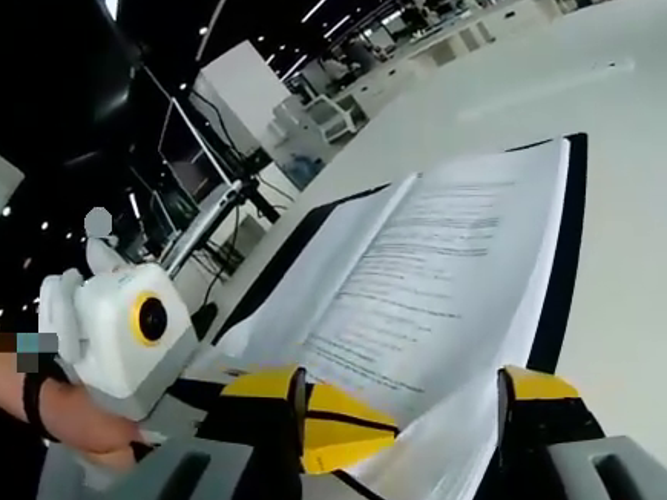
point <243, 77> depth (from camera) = 421.0 cm
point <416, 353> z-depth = 18.2 cm
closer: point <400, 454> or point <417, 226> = Point <400, 454>
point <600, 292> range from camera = 12.5 cm
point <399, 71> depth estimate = 238.2 cm
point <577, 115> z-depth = 23.7 cm
